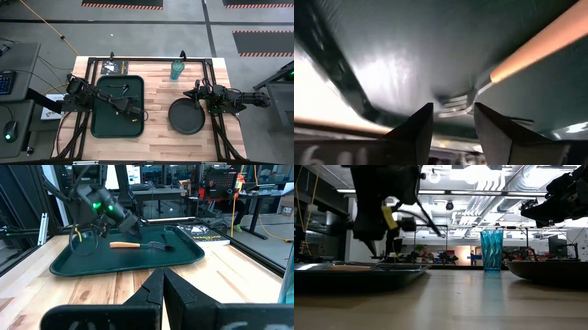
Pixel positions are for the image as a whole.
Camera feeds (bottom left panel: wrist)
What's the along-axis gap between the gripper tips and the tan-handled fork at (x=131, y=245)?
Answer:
41.8 centimetres
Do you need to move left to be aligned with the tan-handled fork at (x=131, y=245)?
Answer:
yes
